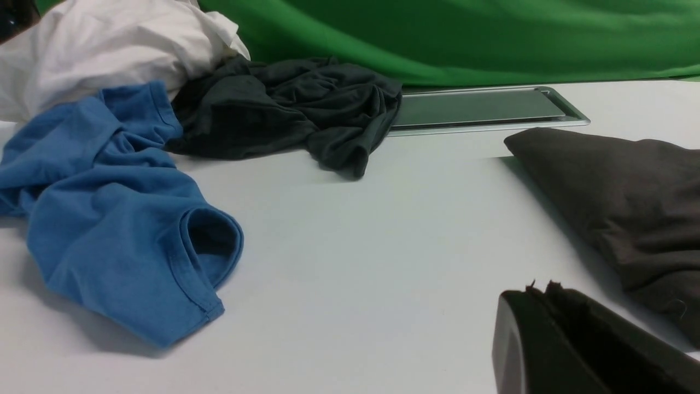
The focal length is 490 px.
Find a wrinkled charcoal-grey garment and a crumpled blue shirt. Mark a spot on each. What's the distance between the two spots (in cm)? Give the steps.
Wrinkled charcoal-grey garment: pixel (290, 109), depth ≈ 52.3 cm
Crumpled blue shirt: pixel (121, 219), depth ≈ 33.8 cm
Difference across the image ≈ 14.3 cm
Depth difference = 52.3 − 33.8 = 18.5 cm
Total distance = √(difference across the image² + depth difference²) = √(14.3² + 18.5²) = 23.4 cm
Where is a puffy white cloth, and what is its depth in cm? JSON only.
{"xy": [104, 50], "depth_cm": 49.4}
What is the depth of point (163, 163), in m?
0.460
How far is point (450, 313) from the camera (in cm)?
32.8
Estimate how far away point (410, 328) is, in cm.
31.8
